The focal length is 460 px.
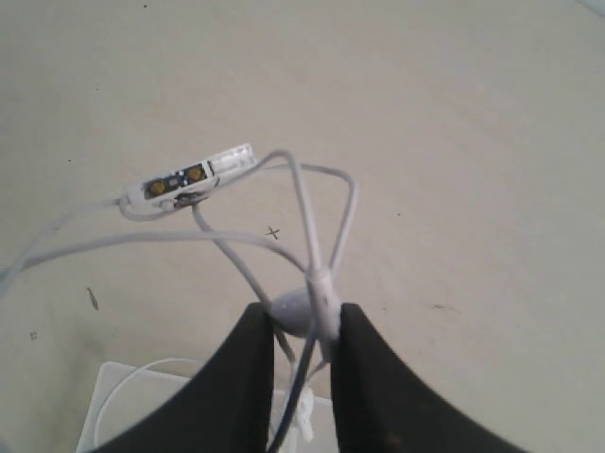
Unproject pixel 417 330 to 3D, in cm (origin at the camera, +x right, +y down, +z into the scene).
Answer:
(6.6, 7.0, 26.7)

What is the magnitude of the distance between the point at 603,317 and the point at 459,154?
0.135 meters

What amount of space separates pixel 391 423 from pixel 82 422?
0.693 feet

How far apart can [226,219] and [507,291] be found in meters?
0.177

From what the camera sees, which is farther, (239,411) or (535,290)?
(535,290)

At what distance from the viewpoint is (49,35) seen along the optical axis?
0.343 m

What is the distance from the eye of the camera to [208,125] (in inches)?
12.60

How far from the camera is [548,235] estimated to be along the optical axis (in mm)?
309

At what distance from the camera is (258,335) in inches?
3.69

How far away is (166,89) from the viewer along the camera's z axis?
332mm

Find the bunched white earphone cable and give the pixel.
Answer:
(320, 284)

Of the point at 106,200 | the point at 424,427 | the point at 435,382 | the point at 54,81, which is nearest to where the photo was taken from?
the point at 424,427

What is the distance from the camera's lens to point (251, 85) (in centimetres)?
34.3

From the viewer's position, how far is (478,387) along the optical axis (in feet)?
0.838

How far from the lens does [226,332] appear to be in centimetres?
25.4

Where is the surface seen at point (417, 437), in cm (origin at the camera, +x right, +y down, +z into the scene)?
(1.5, 3.0, 6.2)

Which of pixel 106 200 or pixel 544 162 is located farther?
pixel 544 162
